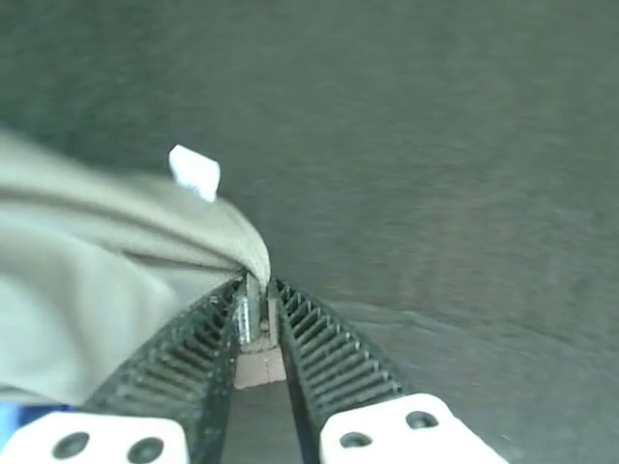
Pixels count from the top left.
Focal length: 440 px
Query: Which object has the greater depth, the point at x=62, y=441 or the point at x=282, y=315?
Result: The point at x=282, y=315.
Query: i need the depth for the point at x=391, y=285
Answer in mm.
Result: Approximately 164mm.
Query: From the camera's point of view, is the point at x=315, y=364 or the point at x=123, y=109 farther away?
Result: The point at x=123, y=109.
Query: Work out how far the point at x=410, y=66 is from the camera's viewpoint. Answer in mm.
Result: Approximately 147mm.
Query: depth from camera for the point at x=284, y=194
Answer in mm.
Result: Approximately 161mm.
